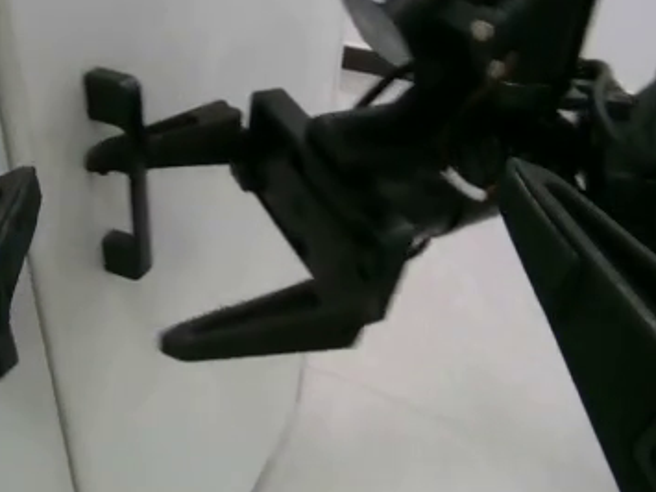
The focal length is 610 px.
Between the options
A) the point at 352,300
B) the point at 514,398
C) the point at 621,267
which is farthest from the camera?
the point at 514,398

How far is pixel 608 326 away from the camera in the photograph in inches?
3.97

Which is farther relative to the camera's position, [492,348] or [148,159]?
[492,348]

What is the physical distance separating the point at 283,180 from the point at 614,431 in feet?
0.593

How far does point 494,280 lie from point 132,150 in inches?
39.49

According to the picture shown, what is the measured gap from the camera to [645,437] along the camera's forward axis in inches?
3.72

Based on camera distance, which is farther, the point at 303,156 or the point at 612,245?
the point at 303,156

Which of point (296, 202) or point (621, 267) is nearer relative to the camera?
point (621, 267)

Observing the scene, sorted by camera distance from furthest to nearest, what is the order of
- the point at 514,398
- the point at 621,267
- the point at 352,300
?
1. the point at 514,398
2. the point at 352,300
3. the point at 621,267

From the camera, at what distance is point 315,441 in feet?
2.791

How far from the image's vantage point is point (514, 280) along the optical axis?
1.181 meters

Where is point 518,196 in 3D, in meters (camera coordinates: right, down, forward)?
(0.037, -0.010, 0.127)

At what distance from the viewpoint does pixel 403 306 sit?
109.9cm

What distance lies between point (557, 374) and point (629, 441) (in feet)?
3.254

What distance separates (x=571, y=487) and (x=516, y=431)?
9.2 centimetres

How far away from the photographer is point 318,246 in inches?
9.89

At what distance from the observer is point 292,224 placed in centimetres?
26.2

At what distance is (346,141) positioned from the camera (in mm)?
248

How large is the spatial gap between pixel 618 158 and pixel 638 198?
0.019 metres

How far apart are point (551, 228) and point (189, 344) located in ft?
0.541

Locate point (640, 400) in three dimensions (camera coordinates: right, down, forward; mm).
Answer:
(43, 22, 95)

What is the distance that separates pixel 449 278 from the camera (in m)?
1.159

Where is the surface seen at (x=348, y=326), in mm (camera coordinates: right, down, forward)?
(7, 32, 249)
